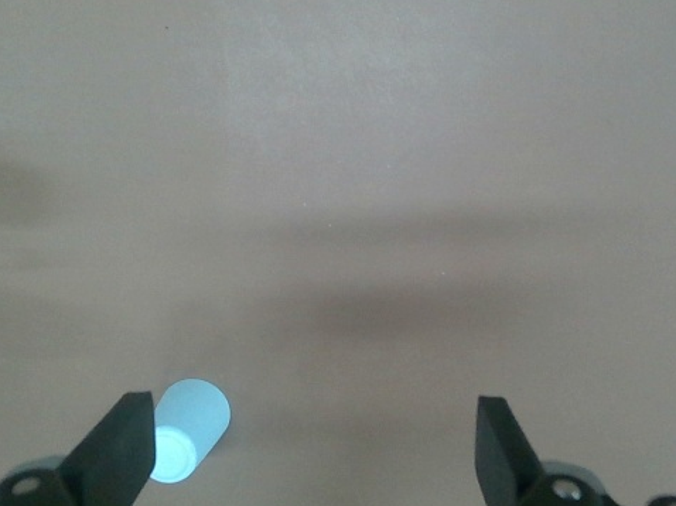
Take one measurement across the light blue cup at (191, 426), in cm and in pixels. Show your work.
True size: about 9.8 cm
Edge pixels: (189, 475), (194, 379)
Size in pixels = sqrt((194 - 189)^2 + (475 - 379)^2) = 96 px
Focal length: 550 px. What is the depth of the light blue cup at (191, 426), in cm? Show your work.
Depth = focal length * true size / size in pixels = 550 * 9.8 / 96 = 56.1 cm
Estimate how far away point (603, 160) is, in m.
0.531
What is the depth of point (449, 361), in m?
0.565
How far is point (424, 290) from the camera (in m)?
0.555
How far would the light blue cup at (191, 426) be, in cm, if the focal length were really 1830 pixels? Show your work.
Depth = focal length * true size / size in pixels = 1830 * 9.8 / 96 = 186.8 cm
